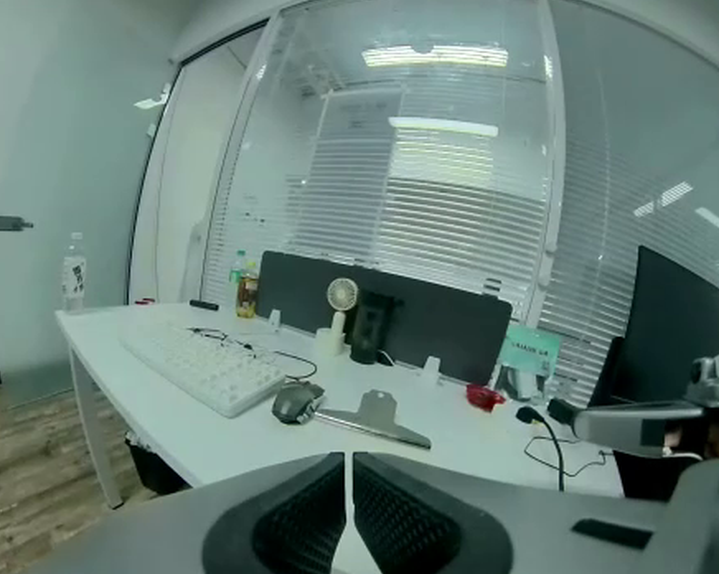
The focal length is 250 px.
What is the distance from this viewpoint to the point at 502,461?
0.299 m

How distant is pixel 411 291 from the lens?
2.222ft

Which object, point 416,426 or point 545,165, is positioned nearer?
point 416,426

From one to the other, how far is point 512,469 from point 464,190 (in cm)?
71.7

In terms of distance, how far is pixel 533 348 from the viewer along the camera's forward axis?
573mm

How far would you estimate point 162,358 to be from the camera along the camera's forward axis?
346 mm

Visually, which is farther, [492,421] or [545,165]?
[545,165]

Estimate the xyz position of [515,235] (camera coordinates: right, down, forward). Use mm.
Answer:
(441, -161, 662)

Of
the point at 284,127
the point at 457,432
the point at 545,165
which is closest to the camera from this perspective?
the point at 457,432

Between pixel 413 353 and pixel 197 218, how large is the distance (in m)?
1.779

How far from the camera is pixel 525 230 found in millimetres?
653

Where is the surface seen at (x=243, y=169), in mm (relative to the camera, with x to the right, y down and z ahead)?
(-508, -546, 1039)

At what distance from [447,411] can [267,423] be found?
35.2 centimetres

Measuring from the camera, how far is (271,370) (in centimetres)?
38.2

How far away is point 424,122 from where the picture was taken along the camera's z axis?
0.781 m

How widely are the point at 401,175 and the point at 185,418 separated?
2.744 feet

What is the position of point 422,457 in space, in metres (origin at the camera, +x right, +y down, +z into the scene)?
(0.091, 0.230, 0.285)

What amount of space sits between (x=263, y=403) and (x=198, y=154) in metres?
1.916

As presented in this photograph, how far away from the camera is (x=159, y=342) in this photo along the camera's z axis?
0.400 meters

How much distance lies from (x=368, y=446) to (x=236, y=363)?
0.258 metres

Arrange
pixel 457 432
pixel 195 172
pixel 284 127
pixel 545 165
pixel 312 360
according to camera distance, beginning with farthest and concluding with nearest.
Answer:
pixel 195 172 > pixel 284 127 > pixel 545 165 > pixel 312 360 > pixel 457 432

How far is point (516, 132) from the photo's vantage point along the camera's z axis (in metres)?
0.675
